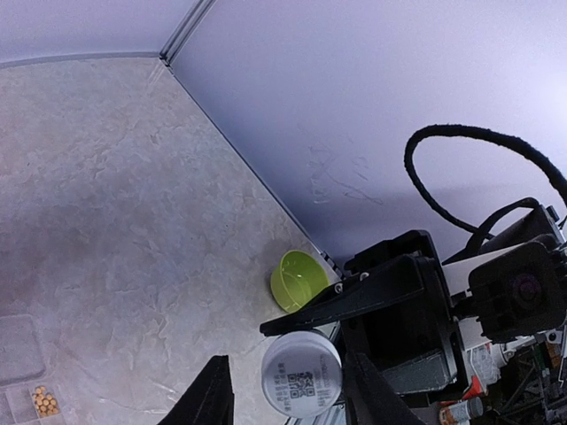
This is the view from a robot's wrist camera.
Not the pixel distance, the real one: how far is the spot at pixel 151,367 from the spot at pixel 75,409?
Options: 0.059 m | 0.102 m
0.102 m
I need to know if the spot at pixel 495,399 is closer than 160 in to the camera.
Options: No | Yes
Yes
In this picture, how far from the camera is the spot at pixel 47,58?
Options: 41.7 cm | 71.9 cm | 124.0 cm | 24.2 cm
41.7 cm
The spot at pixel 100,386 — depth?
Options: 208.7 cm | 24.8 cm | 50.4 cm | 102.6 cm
24.8 cm
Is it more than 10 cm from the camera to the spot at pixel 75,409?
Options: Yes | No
Yes
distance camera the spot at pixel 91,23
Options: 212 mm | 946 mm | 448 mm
448 mm
